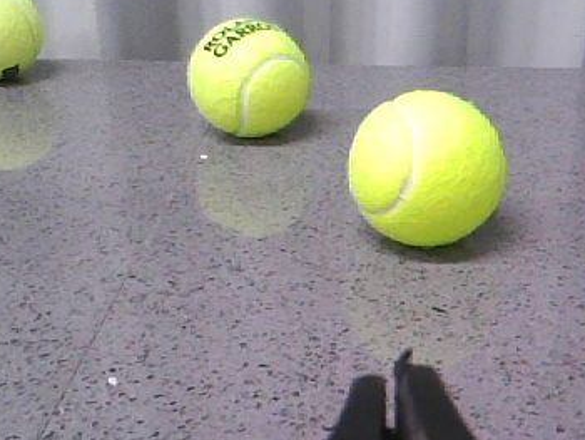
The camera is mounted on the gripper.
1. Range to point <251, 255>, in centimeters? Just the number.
35.3
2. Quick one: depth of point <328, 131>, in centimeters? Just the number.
49.7
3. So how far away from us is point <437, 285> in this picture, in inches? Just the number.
12.8
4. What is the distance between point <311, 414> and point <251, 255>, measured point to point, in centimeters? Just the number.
10.8
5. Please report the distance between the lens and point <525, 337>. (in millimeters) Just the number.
291
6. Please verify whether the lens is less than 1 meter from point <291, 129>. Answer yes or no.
yes
